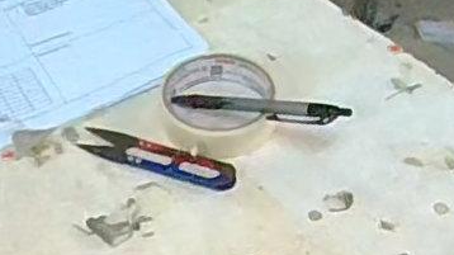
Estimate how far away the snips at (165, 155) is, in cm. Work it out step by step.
Endpoints: (79, 143), (234, 186)
Actual size: about 11.4 cm
Apparent size = sqrt((234 - 79)^2 + (186 - 143)^2) = 161 px
Focal length: about 740 px
Depth = focal length * actual size / apparent size = 740 * 11.4 / 161 = 52.4 cm
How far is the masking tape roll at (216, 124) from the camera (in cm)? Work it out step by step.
Endpoints: (161, 96), (275, 96)
Actual size: about 8.4 cm
Apparent size = 275 - 161 = 114 px
Depth = focal length * actual size / apparent size = 740 * 8.4 / 114 = 54.5 cm
